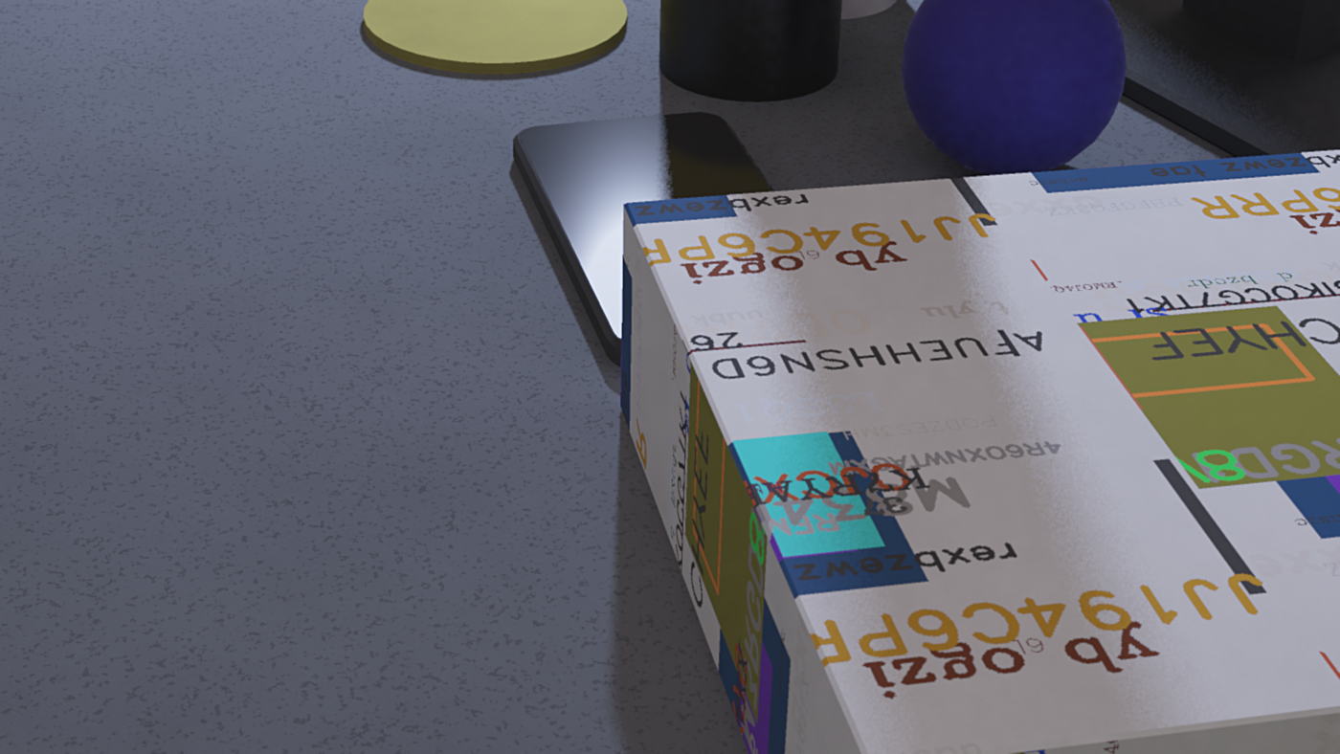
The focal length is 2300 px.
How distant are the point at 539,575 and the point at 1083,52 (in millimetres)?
249

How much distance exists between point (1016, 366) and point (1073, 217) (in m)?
0.07

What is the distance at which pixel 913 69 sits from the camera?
678 millimetres

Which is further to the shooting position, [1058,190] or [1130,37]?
[1130,37]

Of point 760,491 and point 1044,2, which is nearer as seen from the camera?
point 760,491

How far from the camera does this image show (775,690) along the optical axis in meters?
0.43

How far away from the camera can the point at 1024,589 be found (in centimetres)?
41.7

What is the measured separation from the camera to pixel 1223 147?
0.72m

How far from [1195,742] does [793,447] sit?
4.18 inches

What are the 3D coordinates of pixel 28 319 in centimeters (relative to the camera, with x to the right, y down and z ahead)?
(-17.1, -1.5, 61.1)

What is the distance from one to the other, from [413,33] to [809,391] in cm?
34.4

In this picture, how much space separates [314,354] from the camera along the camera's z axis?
598mm

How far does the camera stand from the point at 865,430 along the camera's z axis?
46.2cm

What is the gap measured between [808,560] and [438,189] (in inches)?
11.46

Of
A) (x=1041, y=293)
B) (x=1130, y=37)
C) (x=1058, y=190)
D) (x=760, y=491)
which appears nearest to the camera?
(x=760, y=491)

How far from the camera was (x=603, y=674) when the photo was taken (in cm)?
48.6

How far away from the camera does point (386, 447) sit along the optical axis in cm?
56.1

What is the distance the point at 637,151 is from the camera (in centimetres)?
69.0

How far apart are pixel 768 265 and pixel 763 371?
0.05 metres

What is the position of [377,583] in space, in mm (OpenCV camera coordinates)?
(-65, 46, 512)

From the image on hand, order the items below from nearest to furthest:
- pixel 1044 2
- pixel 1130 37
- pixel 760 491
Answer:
pixel 760 491
pixel 1044 2
pixel 1130 37

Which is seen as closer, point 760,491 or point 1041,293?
point 760,491

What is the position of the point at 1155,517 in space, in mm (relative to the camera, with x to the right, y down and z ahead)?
(93, 27, 438)
